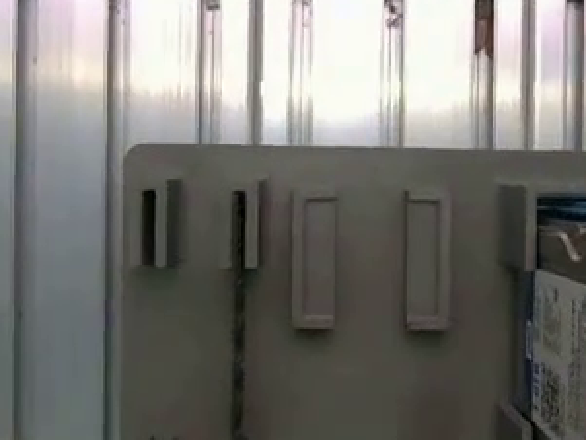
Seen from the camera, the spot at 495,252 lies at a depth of 32.5 centimetres.
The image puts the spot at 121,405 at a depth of 33.7 centimetres.
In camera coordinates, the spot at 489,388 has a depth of 32.8 centimetres.
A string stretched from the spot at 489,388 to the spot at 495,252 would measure 5.8 centimetres.
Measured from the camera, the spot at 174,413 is 33.5 centimetres away.
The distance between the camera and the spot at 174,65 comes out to 33.6 centimetres.
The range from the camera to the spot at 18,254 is 34.1 centimetres.
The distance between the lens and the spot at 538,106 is 33.1 centimetres.
